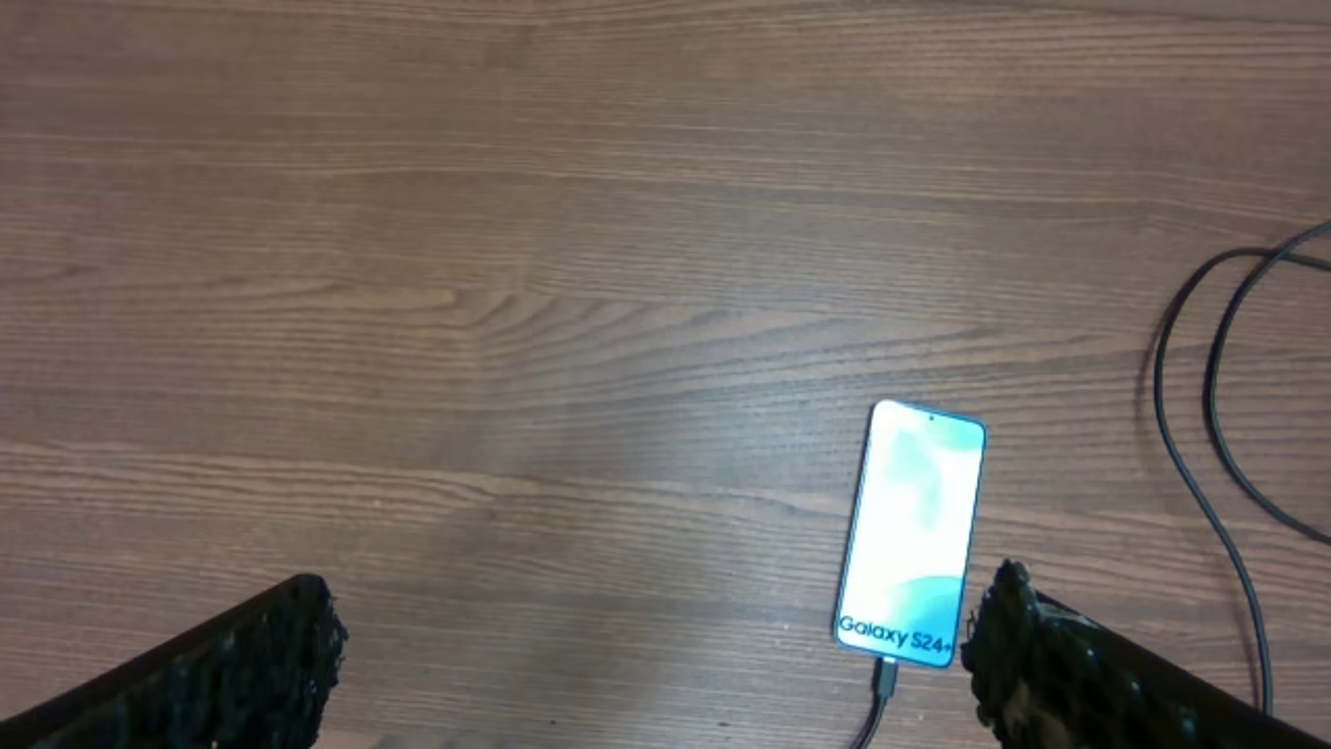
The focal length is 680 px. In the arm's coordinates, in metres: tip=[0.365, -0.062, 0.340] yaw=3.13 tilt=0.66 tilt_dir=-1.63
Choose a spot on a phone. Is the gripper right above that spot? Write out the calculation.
Phone: at (907, 552)
Where the gripper would land: (645, 538)
Offset right in the picture ~ 0.166 m
Offset up in the picture ~ -0.007 m
Picture right, in the arm's axes = (cos(yaw), sin(yaw)) = (cos(3.13), sin(3.13)) = (-1.000, 0.012)
Picture up, in the arm's axes = (-sin(yaw), cos(yaw)) = (-0.012, -1.000)
Move = offset right * picture right + offset up * picture up = 0.166 * (-1.000, 0.012) + (-0.007) * (-0.012, -1.000) = (-0.166, 0.009) m
Goal = tip + move = (0.365, -0.062) + (-0.166, 0.009) = (0.199, -0.053) m
Distance to move = sqrt((-0.166)**2 + 0.009**2) = 0.166 m
Lined up (within 0.02 m)? 0.166 >= 0.02, so no
